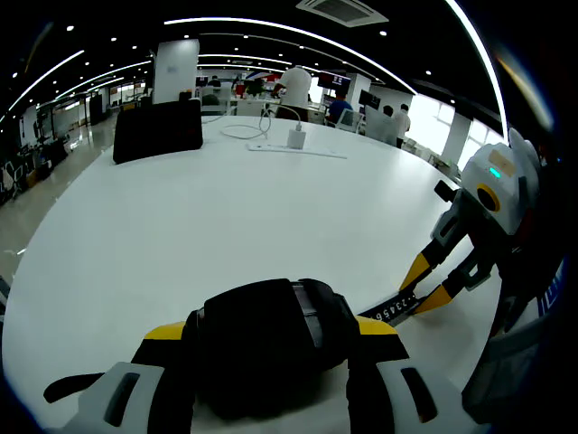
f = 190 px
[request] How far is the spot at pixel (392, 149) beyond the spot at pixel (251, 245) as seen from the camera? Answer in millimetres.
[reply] 826
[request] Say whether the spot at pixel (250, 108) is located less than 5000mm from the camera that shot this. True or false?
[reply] True.
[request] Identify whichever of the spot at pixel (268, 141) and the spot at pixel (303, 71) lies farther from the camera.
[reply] spot at pixel (303, 71)
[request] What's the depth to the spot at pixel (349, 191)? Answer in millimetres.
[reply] 347
